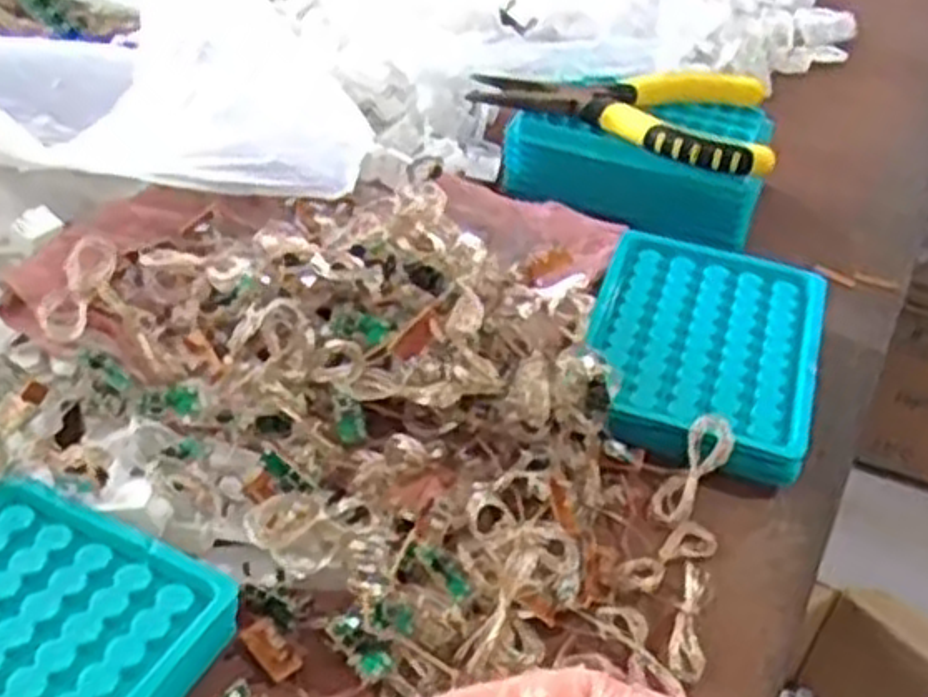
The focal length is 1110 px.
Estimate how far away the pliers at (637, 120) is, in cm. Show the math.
Edge pixels: (471, 101), (772, 148)
Actual span across the line of sight ~ 16.1 cm
Apparent span = sqrt((772 - 471)**2 + (148 - 101)**2) = 305 px
Depth = focal length * actual span / apparent span = 1110 * 16.1 / 305 = 58.6 cm
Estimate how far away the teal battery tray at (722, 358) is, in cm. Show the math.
Edge pixels: (586, 335), (816, 384)
Actual span across the line of sight ~ 10.2 cm
Apparent span = sqrt((816 - 586)**2 + (384 - 335)**2) = 235 px
Depth = focal length * actual span / apparent span = 1110 * 10.2 / 235 = 48.2 cm
